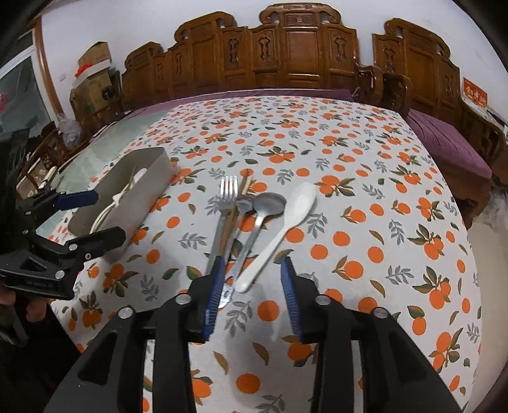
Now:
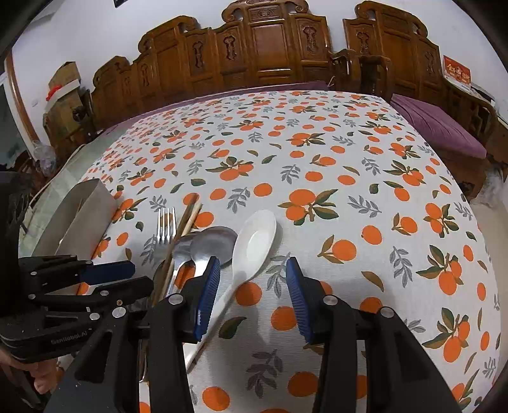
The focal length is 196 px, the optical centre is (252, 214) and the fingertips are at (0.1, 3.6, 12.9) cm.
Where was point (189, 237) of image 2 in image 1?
[250, 196]
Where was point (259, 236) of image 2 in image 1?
[302, 199]
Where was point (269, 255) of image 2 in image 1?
[308, 213]
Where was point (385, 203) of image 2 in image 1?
[388, 192]
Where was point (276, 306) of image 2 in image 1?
[314, 244]
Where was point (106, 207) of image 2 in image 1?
[168, 172]
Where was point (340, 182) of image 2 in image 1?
[357, 174]
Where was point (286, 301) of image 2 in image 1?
[320, 241]
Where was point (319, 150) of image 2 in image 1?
[343, 150]
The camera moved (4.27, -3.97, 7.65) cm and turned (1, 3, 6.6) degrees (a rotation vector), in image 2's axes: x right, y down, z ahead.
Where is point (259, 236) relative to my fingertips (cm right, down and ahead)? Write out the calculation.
Same point in image 1: (302, 199)
Lens distortion: small
Corrected for the turn = (302, 199) rotated by (-1, -3, -6.6) degrees = (289, 198)
Shift in y = 198 - 236 = -38 px
Pixels from centre = 198 - 214 = -16 px
Depth = (focal length × move down - pixels from centre × move ahead) / shift = (196 × (-3.97) - (-16) × 7.65) / (-38) = (-778.12 - (-122.4)) / (-38) = -655.72 / (-38) = 17.3 cm
Right of the camera = (x - centre x) × depth / focal length = (259 - 252) × 17.3 / 196 = 0.6 cm
Down from the camera = (y - centre y) × depth / focal length = (236 - 214) × 17.3 / 196 = 1.9 cm
Offset = (right, down, depth) - fingertips = (0.6, 1.9, 17.3) - (0.1, 3.6, 12.9) = (0.5, -1.7, 4.4) cm
Would the fingertips close on that exact spot? no
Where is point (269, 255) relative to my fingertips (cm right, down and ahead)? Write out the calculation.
Same point in image 1: (308, 213)
Lens distortion: small
Corrected for the turn = (308, 213) rotated by (-1, -3, -6.6) degrees = (297, 211)
Shift in y = 211 - 255 = -44 px
Pixels from centre = 211 - 214 = -3 px
Depth = (focal length × move down - pixels from centre × move ahead) / shift = (196 × (-3.97) - (-3) × 7.65) / (-44) = (-778.12 - (-22.95)) / (-44) = -755.17 / (-44) = 17.2 cm
Right of the camera = (x - centre x) × depth / focal length = (269 - 252) × 17.2 / 196 = 1.5 cm
Down from the camera = (y - centre y) × depth / focal length = (255 - 214) × 17.2 / 196 = 3.6 cm
Offset = (right, down, depth) - fingertips = (1.5, 3.6, 17.2) - (0.1, 3.6, 12.9) = (1.4, 0.0, 4.3) cm
Would the fingertips close on that exact spot? no
